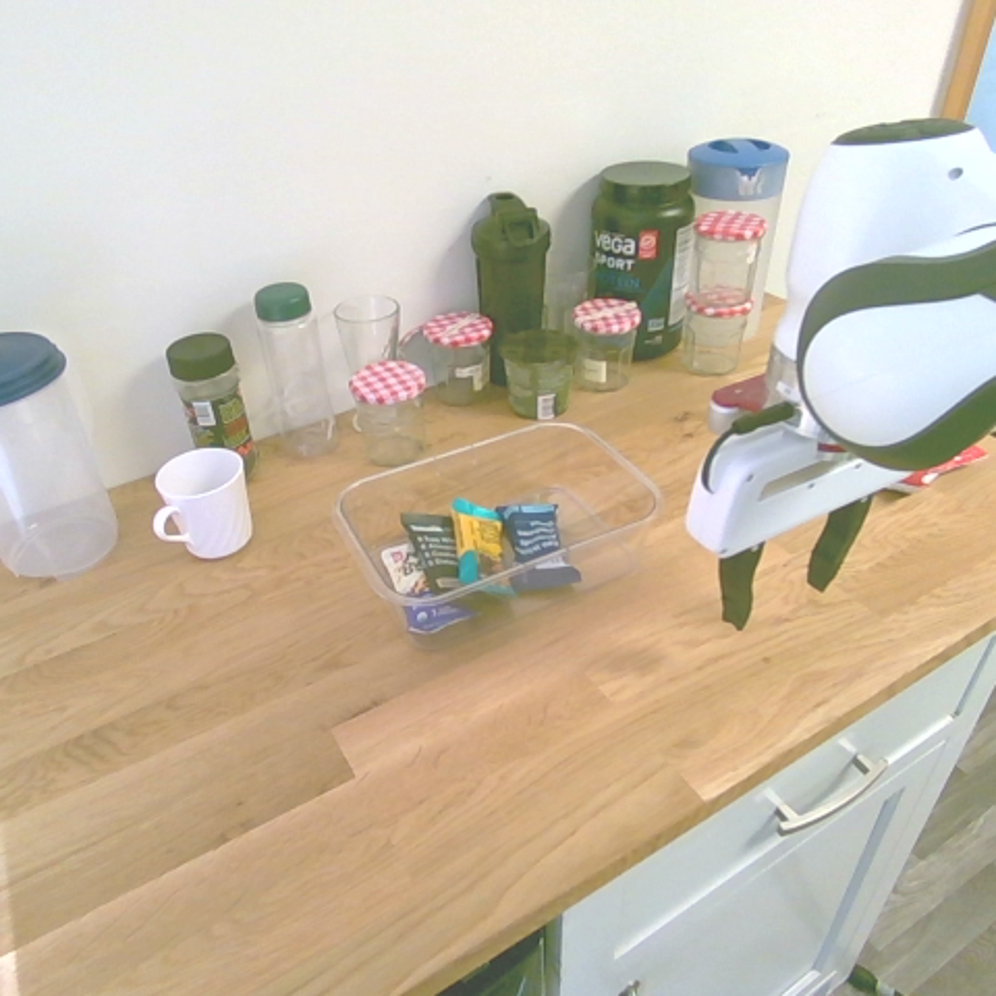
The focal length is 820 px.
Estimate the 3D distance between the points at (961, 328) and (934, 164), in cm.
13.2
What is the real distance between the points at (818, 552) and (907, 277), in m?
0.336
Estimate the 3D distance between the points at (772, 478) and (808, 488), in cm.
3.8
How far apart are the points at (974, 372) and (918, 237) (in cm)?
13.2
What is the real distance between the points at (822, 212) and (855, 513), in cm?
24.6
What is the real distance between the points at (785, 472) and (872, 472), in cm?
9.0
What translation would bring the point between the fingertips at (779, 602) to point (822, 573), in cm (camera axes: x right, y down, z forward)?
3.6, -2.3, 0.4
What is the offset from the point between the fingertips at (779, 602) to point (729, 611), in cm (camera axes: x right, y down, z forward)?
-4.6, 0.4, -2.0
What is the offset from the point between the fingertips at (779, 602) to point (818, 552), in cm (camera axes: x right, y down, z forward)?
3.2, -3.9, 0.1
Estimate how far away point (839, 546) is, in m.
0.626
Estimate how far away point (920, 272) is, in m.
0.352
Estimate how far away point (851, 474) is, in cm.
56.6
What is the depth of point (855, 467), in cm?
56.4
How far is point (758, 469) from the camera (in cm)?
51.3
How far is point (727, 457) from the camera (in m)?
0.516
